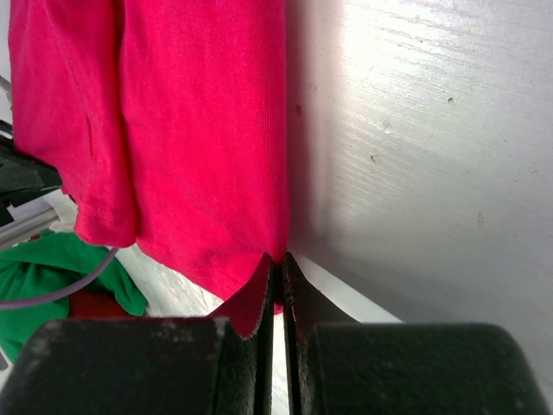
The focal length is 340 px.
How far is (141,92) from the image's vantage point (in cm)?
15.3

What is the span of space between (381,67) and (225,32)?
5.1 centimetres

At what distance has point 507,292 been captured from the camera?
0.311ft

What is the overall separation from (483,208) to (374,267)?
0.159ft

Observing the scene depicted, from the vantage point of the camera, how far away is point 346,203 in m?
0.121

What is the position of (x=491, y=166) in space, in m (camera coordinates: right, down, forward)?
(0.050, -0.011, 0.082)

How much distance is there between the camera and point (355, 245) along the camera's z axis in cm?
12.9

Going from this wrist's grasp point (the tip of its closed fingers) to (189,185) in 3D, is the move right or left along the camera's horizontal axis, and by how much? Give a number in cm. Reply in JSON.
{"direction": "left", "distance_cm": 4.2}

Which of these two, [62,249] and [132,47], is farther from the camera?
[62,249]

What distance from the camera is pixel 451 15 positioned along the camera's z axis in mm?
72

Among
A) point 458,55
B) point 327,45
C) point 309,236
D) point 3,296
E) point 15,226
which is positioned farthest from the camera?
point 15,226

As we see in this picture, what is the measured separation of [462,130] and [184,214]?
13.4cm

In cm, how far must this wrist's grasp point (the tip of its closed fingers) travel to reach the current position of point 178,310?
28.6

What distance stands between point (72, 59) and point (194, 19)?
0.088 meters

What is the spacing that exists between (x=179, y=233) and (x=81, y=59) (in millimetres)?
97

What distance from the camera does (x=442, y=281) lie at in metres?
0.109

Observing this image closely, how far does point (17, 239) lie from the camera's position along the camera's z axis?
62.4 centimetres

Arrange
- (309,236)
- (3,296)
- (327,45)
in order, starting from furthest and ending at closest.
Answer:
1. (3,296)
2. (309,236)
3. (327,45)

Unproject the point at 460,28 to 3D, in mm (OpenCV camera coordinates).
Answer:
(38, -39, 72)

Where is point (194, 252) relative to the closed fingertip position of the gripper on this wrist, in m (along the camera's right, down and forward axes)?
(-0.045, 0.003, 0.030)

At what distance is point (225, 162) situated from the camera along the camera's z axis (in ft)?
0.442

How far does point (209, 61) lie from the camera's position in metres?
0.118

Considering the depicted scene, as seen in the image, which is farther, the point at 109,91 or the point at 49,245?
the point at 49,245

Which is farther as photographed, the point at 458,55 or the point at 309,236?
the point at 309,236

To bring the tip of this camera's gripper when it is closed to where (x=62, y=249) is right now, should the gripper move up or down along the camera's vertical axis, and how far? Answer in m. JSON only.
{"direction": "down", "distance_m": 0.036}

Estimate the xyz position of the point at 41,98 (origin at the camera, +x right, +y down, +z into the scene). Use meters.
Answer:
(-0.146, -0.069, 0.202)

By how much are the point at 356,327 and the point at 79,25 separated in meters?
0.185
